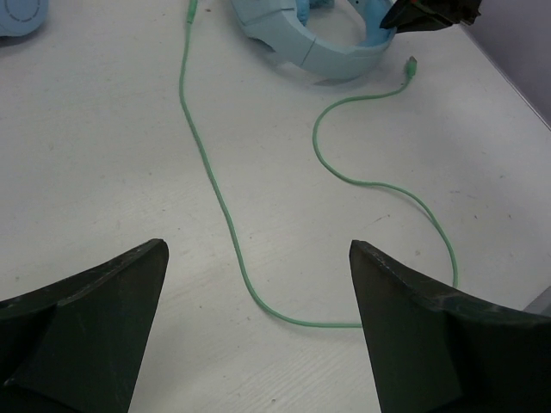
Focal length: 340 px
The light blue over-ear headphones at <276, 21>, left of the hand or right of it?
Pretty sure it's right.
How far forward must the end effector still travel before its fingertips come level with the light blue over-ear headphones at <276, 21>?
Something like 30.6 centimetres.
